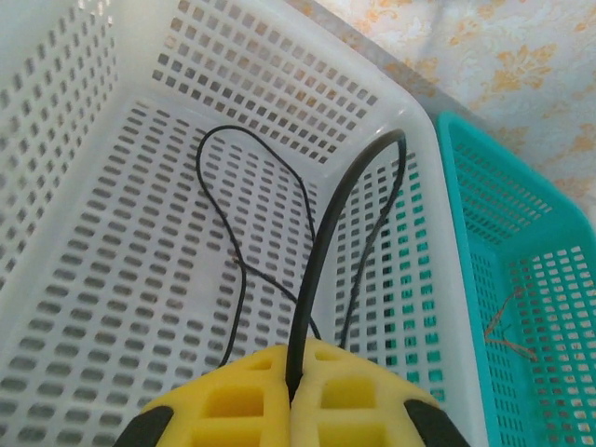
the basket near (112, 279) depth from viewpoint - 21.4 centimetres
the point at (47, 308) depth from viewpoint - 19.1 centimetres
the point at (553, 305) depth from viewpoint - 40.4 centimetres
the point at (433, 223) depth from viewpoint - 25.0 centimetres
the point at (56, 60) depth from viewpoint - 16.9 centimetres
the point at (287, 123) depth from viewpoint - 31.4 centimetres
